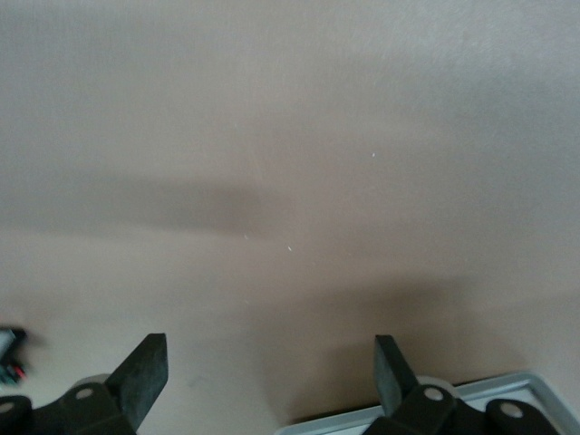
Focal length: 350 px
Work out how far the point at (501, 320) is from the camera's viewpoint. approx. 0.327 m
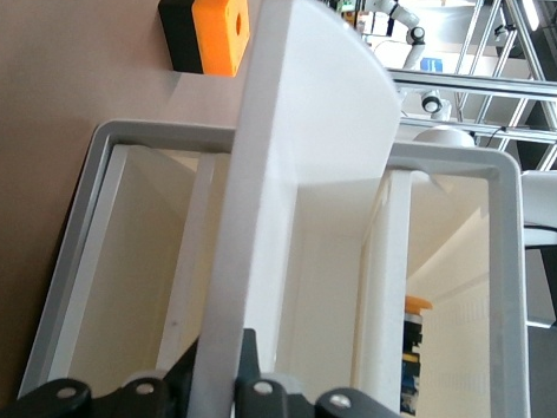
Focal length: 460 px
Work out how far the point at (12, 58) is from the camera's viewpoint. approx. 0.234 m
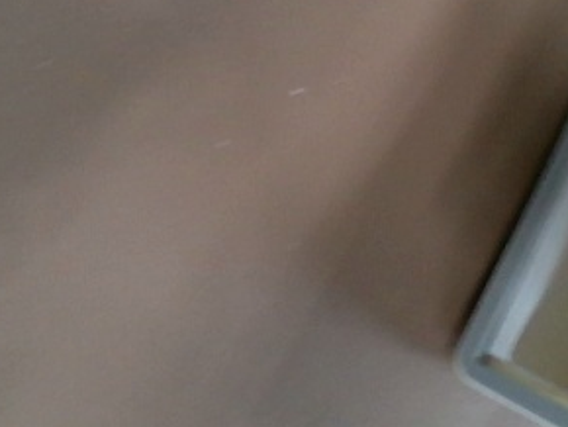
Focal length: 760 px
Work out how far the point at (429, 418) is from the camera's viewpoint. approx. 0.465 m
